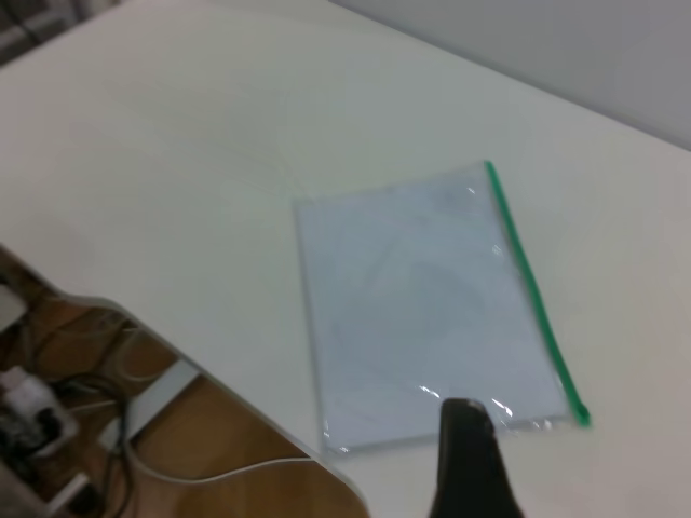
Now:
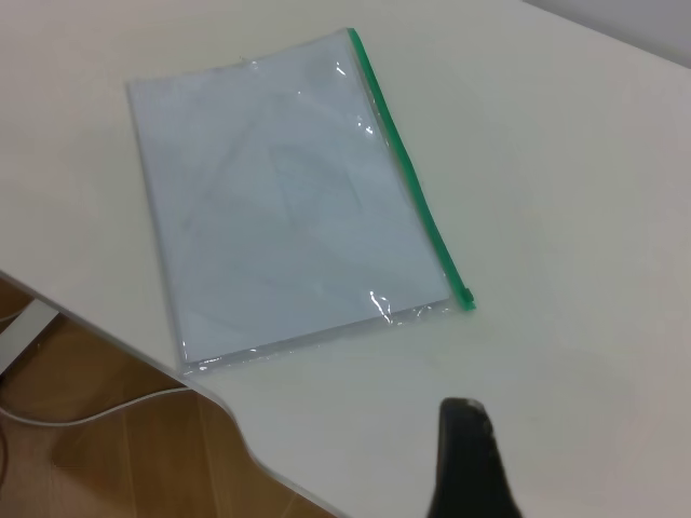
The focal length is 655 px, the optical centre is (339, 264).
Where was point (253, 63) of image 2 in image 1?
[399, 187]
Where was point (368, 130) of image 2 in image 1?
[498, 251]
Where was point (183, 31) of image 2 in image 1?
[342, 157]
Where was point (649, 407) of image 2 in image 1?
out of view
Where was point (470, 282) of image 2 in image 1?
[587, 400]
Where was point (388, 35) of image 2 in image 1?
[521, 166]
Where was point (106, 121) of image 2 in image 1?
[275, 231]
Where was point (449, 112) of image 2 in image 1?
[575, 240]
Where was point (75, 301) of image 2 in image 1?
[241, 383]
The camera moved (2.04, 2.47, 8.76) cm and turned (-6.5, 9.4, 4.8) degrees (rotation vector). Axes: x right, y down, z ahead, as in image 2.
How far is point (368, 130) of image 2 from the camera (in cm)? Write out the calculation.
In image 1: (498, 251)
Lens distortion: small
With the camera's turn undone = (498, 251) rotated by (6.5, -9.4, -4.8) degrees = (384, 169)
Parallax in y = 169 - 130 = 39 px
Pixels from centre = 169 - 264 = -95 px
Depth = (focal length * move down - pixels from centre * move ahead) / parallax = (655 * 2.47 - (-95) * 8.76) / 39 = (1617.85 - (-832.2)) / 39 = 2450.05 / 39 = 62.8 cm
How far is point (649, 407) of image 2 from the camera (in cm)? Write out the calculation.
In image 1: out of view, so can't triangulate
Depth by eye ≈ 49.3 cm
